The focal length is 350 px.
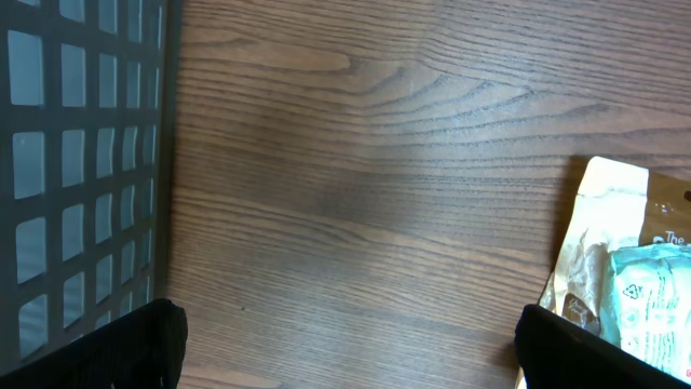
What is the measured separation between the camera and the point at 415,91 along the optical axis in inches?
10.17

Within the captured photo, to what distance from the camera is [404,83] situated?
0.847 feet

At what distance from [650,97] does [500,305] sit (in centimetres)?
18.6

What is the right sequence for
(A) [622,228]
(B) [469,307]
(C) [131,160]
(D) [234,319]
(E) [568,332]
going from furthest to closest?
(D) [234,319], (B) [469,307], (A) [622,228], (C) [131,160], (E) [568,332]

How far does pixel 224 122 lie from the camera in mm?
275

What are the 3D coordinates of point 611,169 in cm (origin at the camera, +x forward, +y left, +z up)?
(24.4, -18.6, 1.9)

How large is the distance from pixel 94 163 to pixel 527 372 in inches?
8.12

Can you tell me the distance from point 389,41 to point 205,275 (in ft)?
0.793

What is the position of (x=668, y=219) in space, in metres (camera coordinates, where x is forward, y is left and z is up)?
(0.239, -0.221, -0.017)

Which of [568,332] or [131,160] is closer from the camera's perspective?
[568,332]

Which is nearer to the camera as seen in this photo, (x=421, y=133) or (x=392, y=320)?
(x=421, y=133)

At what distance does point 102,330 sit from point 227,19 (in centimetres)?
24.9

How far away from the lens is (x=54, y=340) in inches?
6.46

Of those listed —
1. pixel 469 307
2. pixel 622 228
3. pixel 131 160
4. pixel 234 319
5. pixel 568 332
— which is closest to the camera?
pixel 568 332

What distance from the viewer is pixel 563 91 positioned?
0.249 m

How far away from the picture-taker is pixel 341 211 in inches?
11.07

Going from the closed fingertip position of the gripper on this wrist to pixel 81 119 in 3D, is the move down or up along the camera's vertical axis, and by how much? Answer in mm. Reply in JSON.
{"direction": "up", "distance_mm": 70}

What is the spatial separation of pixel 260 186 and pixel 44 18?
0.545 ft

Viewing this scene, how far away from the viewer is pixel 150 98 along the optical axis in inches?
9.01

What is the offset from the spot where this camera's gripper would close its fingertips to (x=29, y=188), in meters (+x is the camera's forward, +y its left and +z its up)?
(0.044, 0.126, 0.037)

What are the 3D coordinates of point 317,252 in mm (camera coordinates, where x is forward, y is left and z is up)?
(290, 24, -47)

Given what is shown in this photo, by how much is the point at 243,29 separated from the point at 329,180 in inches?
5.13

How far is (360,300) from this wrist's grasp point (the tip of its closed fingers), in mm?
208

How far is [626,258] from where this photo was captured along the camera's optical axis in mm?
231

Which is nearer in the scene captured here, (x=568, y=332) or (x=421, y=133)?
(x=568, y=332)

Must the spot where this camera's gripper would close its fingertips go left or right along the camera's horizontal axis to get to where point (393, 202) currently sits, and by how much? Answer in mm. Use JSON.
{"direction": "right", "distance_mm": 38}

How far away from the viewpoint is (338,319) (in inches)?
11.83
